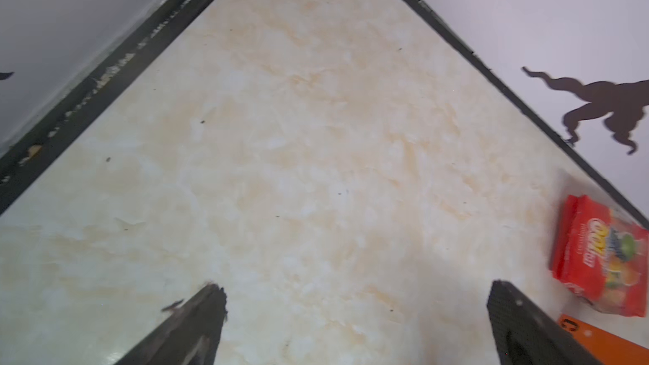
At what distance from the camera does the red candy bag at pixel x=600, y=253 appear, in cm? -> 42.4 centimetres.
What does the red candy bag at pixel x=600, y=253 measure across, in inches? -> 6.0 inches.
